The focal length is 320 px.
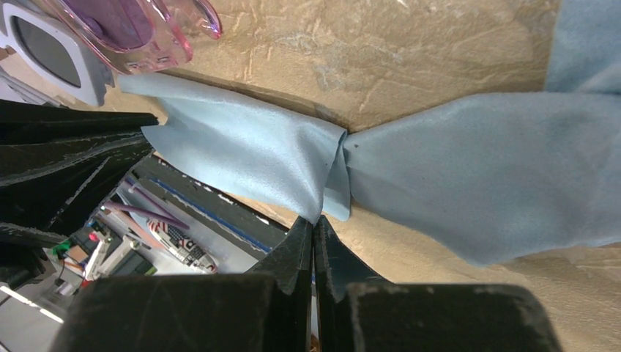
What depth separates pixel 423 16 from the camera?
0.225 ft

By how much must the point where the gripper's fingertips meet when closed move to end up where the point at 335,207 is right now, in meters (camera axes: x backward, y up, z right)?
(-0.003, 0.013, 0.011)

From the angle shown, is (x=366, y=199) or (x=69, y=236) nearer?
(x=366, y=199)

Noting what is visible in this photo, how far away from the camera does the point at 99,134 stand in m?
0.173

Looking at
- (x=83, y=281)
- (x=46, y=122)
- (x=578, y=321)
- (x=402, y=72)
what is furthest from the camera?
(x=83, y=281)

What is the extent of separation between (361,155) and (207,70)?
3.09 inches

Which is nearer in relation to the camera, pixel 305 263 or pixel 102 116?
pixel 305 263

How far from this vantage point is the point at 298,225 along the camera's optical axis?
123 mm

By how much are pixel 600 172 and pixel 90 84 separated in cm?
22.5

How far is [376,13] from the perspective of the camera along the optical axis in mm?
74

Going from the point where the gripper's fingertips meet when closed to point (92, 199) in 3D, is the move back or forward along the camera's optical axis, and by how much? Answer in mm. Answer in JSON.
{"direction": "forward", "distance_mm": 35}

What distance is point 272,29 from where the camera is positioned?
0.321 feet

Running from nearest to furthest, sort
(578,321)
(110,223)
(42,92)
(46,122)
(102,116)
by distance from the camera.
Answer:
1. (578,321)
2. (46,122)
3. (102,116)
4. (42,92)
5. (110,223)

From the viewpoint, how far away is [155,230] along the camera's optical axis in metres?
0.570

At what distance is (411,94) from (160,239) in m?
0.590

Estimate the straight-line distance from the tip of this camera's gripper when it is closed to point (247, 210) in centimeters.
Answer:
11.7

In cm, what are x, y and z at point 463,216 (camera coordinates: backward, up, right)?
(-10.4, -1.2, 4.8)

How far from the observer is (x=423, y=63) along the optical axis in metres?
0.077

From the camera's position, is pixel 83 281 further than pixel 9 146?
Yes

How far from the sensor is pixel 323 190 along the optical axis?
0.421 feet

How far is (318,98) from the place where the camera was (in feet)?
0.356

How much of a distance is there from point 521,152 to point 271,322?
0.068 metres

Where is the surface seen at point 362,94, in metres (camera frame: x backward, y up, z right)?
(-0.096, 0.026, 0.014)

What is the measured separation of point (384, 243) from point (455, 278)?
36 millimetres

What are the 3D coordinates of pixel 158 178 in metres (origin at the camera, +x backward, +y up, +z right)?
(-0.374, 0.002, -0.187)

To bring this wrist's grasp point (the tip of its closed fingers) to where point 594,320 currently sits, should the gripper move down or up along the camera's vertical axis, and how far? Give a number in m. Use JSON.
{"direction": "down", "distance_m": 0.022}

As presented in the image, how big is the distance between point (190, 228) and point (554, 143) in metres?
0.478
